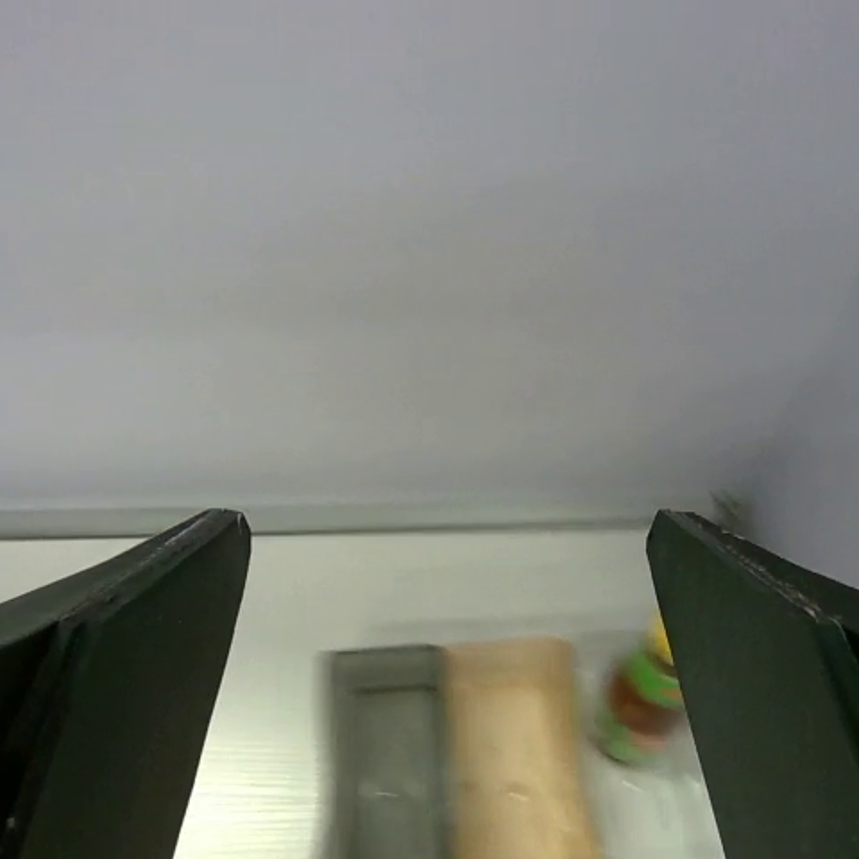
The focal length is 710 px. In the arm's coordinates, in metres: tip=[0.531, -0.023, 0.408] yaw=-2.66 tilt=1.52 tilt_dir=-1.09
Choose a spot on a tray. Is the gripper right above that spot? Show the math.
Tray: pixel (389, 752)
Spot straight below the gripper: (459, 829)
Error right in the image ~ -0.049 m
Error up in the image ~ 0.049 m
Image right, in the arm's axes = (cos(yaw), sin(yaw)) = (cos(-2.66), sin(-2.66)) = (-0.886, -0.463)
Image up, in the arm's axes = (-sin(yaw), cos(yaw)) = (0.463, -0.886)
Move = error right * image right + error up * image up = -0.049 * (-0.886, -0.463) + 0.049 * (0.463, -0.886) = (0.066, -0.021) m
Goal = tip + move = (0.531, -0.023) + (0.066, -0.021) = (0.597, -0.044) m
Length of the move = sqrt(0.066**2 + (-0.021)**2) = 0.069 m
Lined up (within 0.02 m)? 0.069 >= 0.02, so no
